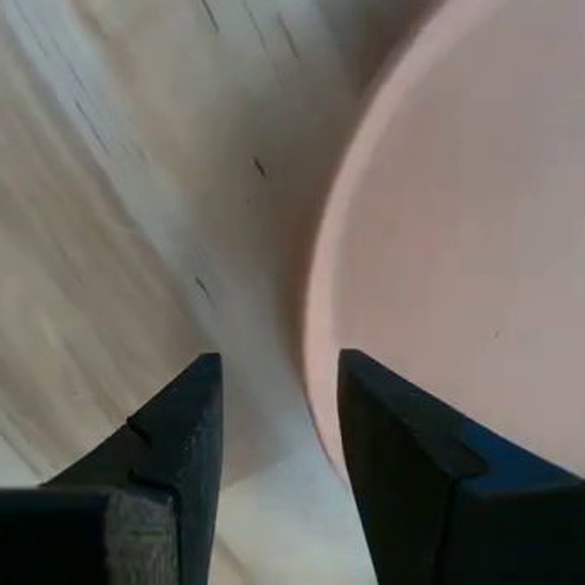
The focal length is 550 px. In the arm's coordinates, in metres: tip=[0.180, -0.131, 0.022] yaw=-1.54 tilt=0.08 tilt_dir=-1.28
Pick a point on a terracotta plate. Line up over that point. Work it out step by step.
Terracotta plate: at (536, 269)
Where the gripper would land: (260, 305)
Gap right in the image ~ 0.075 m
Gap up in the image ~ 0.008 m
Image right, in the arm's axes = (cos(yaw), sin(yaw)) = (cos(-1.54), sin(-1.54)) = (0.031, -1.000)
Image up, in the arm's axes = (-sin(yaw), cos(yaw)) = (1.000, 0.031)
Move = gap right * image right + gap up * image up = 0.075 * (0.031, -1.000) + 0.008 * (1.000, 0.031) = (0.010, -0.075) m
New position = tip + move = (0.180, -0.131) + (0.010, -0.075) = (0.190, -0.206) m
Distance to move = sqrt(0.010**2 + (-0.075)**2) = 0.076 m
Lined up before moving (within 0.02 m)? 0.076 >= 0.02, so no
